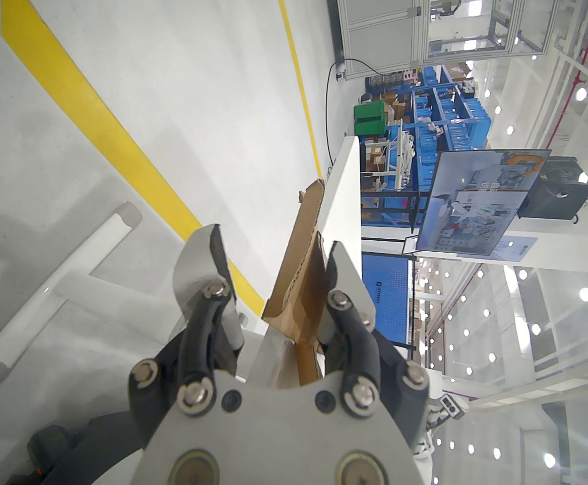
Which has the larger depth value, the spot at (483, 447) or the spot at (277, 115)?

The spot at (483, 447)

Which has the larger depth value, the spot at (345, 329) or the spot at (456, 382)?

The spot at (456, 382)

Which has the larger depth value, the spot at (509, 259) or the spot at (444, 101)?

The spot at (444, 101)

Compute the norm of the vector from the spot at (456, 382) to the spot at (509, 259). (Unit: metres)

About 3.30 meters

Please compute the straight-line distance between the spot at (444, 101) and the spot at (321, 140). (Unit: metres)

About 3.70 meters

